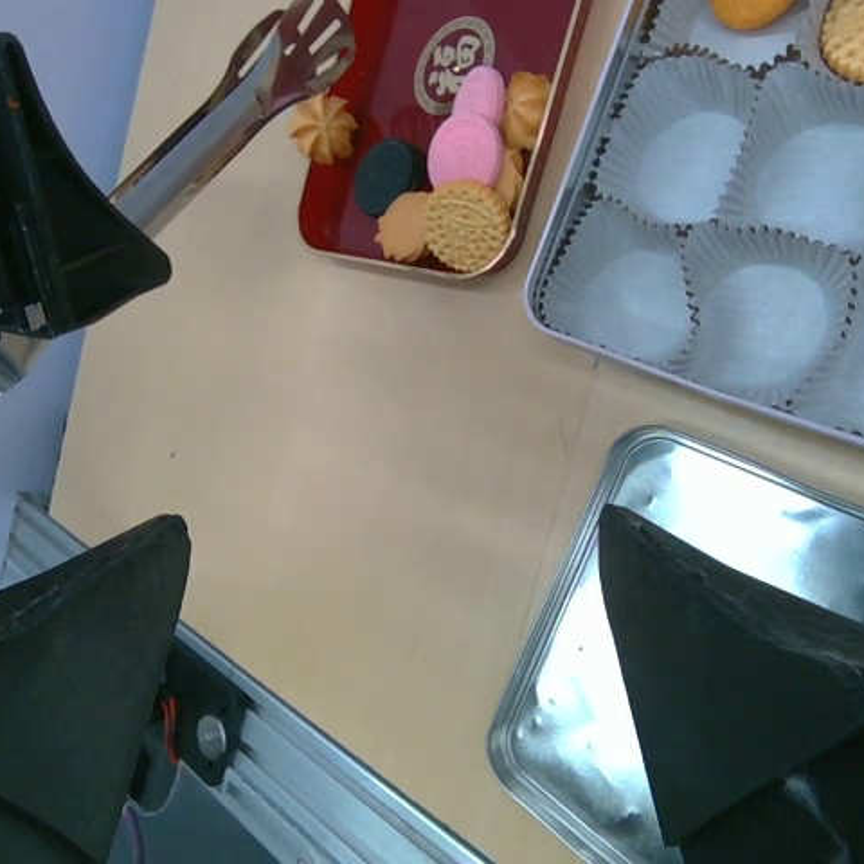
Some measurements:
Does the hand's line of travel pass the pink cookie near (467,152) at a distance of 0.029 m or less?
no
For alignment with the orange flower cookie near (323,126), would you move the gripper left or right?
Looks like left.
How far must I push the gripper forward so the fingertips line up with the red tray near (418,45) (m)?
About 0.368 m.
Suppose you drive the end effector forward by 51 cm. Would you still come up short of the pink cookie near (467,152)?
no
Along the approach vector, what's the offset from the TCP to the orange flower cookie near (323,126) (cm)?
33.8 cm in the pointing direction.
